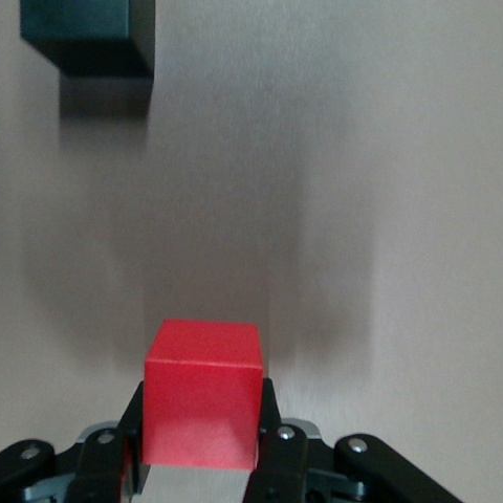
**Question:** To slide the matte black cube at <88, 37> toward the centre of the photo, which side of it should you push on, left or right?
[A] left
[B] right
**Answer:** [A]

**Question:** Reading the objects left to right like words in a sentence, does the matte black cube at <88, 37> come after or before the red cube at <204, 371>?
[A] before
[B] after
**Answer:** [A]

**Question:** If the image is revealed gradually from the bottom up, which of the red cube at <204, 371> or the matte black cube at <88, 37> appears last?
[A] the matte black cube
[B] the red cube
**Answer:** [A]

